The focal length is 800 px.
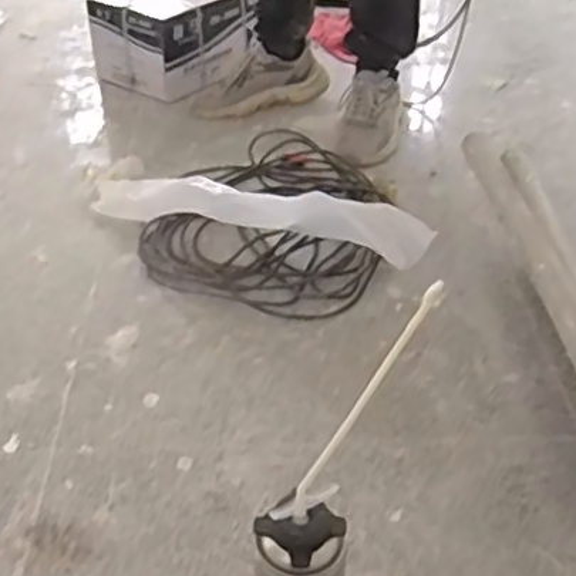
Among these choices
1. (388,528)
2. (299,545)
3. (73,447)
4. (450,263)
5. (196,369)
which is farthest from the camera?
(450,263)

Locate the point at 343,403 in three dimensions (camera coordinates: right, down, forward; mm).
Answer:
(73, 152, 1075)

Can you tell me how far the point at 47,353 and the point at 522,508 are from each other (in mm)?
665

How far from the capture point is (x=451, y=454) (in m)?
1.003

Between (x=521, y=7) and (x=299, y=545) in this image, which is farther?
(x=521, y=7)

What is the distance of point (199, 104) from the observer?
5.768ft

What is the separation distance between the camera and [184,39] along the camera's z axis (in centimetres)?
176.5

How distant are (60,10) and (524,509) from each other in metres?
2.009

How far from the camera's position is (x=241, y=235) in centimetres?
134.9

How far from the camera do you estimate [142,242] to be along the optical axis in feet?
4.355

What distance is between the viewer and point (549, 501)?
37.34 inches

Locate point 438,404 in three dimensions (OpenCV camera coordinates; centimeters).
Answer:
(19.7, 15.2, 106.5)

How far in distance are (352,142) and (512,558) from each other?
90.5cm

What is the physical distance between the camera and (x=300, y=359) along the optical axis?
1139 mm

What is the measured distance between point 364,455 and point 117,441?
1.016ft

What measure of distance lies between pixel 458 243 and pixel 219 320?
1.465 ft

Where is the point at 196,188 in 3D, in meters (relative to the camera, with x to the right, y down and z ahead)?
(-0.152, -0.166, 1.324)

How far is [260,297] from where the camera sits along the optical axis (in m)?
1.228

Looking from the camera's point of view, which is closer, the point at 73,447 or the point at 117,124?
the point at 73,447

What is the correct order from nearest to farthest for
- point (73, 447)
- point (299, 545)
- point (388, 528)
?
point (299, 545)
point (388, 528)
point (73, 447)

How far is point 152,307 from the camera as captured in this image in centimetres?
122.3

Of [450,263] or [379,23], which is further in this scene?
[379,23]

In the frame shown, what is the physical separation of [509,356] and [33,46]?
159.9cm
